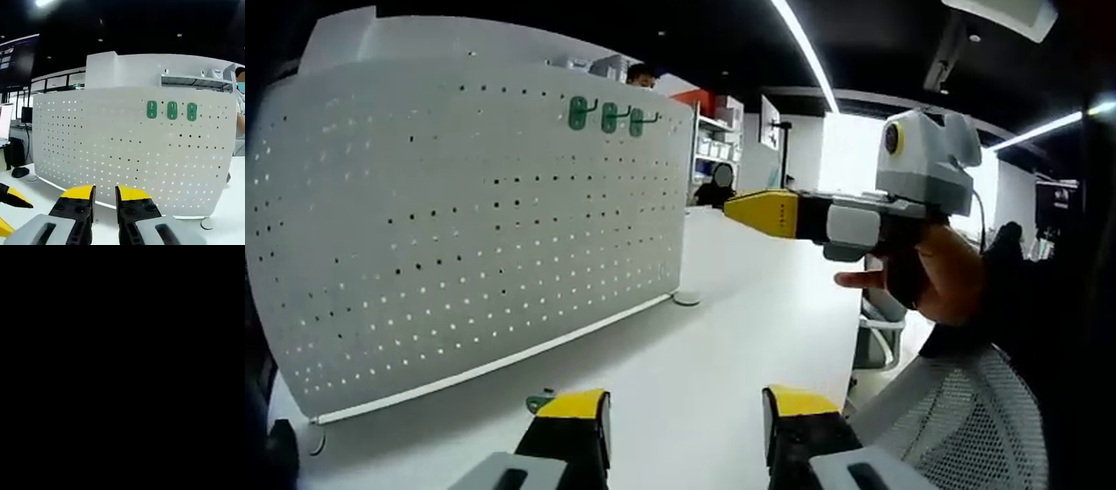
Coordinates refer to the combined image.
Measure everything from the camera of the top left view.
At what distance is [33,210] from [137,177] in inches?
12.82

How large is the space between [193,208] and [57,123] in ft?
1.729

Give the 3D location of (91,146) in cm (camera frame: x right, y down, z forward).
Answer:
(-9.1, 7.1, 38.0)

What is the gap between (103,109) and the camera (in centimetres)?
36.6

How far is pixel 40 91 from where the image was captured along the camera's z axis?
4.338 metres

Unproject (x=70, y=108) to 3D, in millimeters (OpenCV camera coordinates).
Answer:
(-166, -45, 401)

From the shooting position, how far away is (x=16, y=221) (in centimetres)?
18.9

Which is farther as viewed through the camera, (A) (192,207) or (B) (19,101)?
(B) (19,101)

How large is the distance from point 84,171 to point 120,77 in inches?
108.94

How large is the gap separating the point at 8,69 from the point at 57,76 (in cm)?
409.6

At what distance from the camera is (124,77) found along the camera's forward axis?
112.87 inches

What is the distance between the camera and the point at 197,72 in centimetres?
242.3

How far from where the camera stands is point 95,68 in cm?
287.9

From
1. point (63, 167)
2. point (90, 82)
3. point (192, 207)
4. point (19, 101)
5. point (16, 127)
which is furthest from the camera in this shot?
point (19, 101)

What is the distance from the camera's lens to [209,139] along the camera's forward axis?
0.933 feet

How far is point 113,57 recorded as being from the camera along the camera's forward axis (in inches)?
109.46

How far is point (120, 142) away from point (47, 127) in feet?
0.948

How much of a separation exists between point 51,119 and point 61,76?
4.339m

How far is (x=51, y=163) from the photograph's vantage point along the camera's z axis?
0.436 meters

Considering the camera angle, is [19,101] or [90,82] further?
[19,101]

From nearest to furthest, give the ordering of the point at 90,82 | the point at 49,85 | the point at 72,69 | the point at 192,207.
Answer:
the point at 192,207 < the point at 90,82 < the point at 72,69 < the point at 49,85

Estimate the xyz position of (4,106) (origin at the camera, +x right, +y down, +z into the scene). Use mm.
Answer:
(-742, -108, 594)

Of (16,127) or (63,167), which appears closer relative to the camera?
(63,167)
